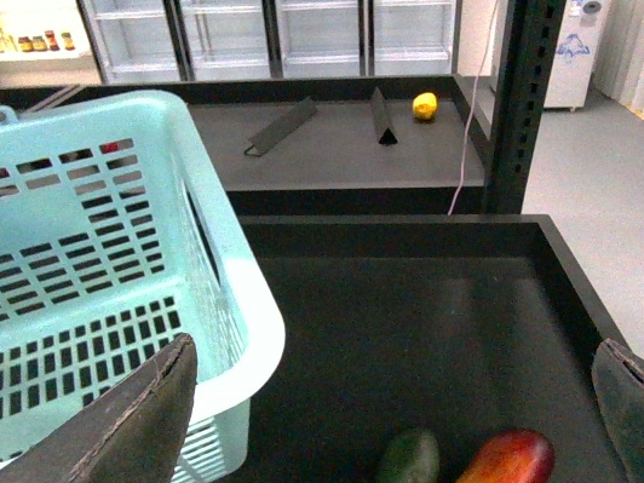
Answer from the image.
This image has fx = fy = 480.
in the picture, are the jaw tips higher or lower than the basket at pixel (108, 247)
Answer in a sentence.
In the picture, the jaw tips appear lower than the basket at pixel (108, 247).
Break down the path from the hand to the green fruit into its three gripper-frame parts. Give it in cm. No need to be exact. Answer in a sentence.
That's 4 cm to the right, 34 cm down and 21 cm forward.
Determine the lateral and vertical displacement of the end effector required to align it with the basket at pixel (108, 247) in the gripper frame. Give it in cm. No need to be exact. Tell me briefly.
Shift 23 cm to the left and 15 cm down.
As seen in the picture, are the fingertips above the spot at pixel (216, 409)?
Yes.
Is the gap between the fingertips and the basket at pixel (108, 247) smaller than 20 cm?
No.
